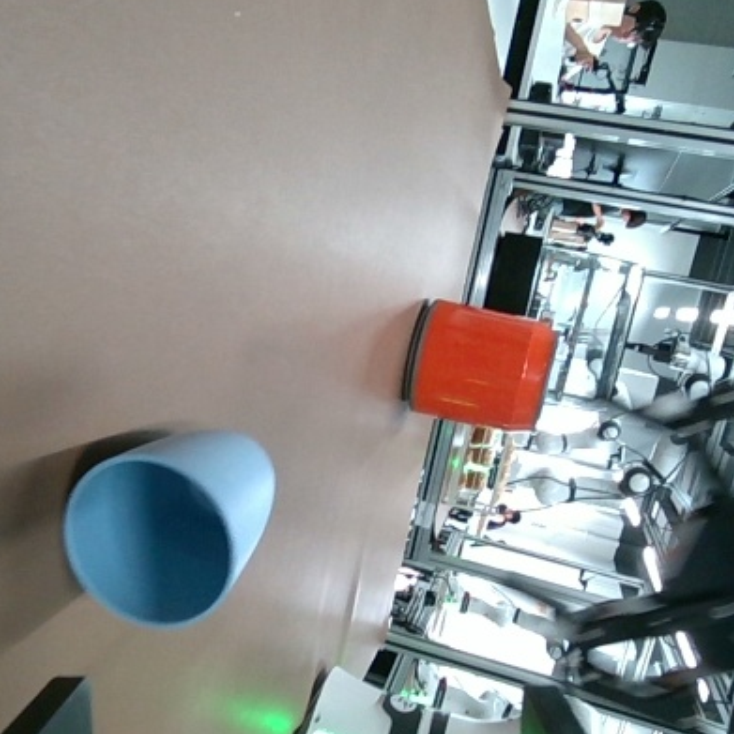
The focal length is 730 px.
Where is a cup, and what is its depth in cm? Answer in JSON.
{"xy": [166, 520], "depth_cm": 37.5}
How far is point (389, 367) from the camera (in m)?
0.98
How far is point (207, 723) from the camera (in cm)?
58.2
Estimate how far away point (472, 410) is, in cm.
112.1
